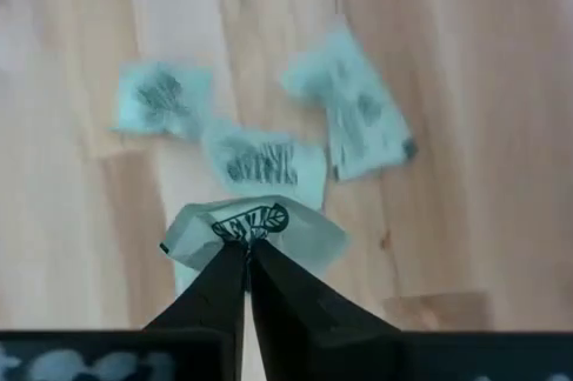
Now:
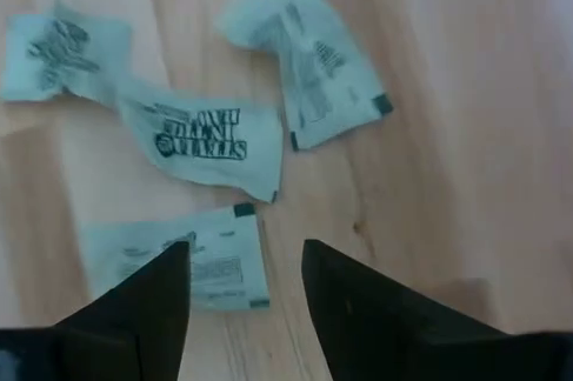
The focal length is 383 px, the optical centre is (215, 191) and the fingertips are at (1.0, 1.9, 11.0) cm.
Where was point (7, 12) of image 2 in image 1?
[120, 62]
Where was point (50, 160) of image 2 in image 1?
[150, 177]
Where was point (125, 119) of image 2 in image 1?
[205, 150]
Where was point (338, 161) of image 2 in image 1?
[371, 191]
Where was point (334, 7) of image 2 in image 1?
[373, 64]
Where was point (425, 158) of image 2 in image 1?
[445, 192]
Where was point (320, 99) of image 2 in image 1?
[359, 141]
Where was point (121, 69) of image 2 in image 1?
[205, 112]
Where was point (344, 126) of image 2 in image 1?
[377, 163]
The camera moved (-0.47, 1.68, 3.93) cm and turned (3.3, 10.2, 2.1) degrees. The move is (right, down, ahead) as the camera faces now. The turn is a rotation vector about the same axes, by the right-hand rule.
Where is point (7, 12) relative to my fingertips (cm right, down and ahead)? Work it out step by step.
Same point in image 1: (120, 62)
Lens distortion: small
Corrected for the turn = (120, 62) rotated by (-3.3, -10.2, -2.1) degrees = (41, 84)
Disparity in y = 84 - 12 = 72 px
Pixels from centre = 84 - 191 = -107 px
Depth = (focal length * move down - pixels from centre * move ahead) / disparity = (383 * 1.68 - (-107) * 3.93) / 72 = (643.44 - (-420.51)) / 72 = 1063.95 / 72 = 14.8 cm
Right of the camera ~ -8.2 cm
Down from the camera ~ -7.0 cm
Offset = (right, down, depth) - fingertips = (-8.2, -7.0, 14.8) - (1.0, 1.9, 11.0) = (-9.2, -8.9, 3.8) cm
Between the fingers? no
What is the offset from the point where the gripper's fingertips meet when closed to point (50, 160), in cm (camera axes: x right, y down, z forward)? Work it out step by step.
Same point in image 1: (150, 177)
Lens distortion: small
Corrected for the turn = (150, 177) rotated by (-3.3, -10.2, -2.1) degrees = (77, 203)
Disparity in y = 203 - 160 = 43 px
Pixels from centre = 203 - 191 = 12 px
Depth = (focal length * move down - pixels from centre * move ahead) / disparity = (383 * 1.68 - 12 * 3.93) / 43 = (643.44 - 47.16) / 43 = 596.28 / 43 = 13.9 cm
Right of the camera = (x - centre x) * depth / focal length = (50 - 215) * 13.9 / 383 = -6.0 cm
Down from the camera = (y - centre y) * depth / focal length = (160 - 191) * 13.9 / 383 = -1.1 cm
Offset = (right, down, depth) - fingertips = (-6.0, -1.1, 13.9) - (1.0, 1.9, 11.0) = (-7.0, -3.0, 2.9) cm
Between the fingers? no
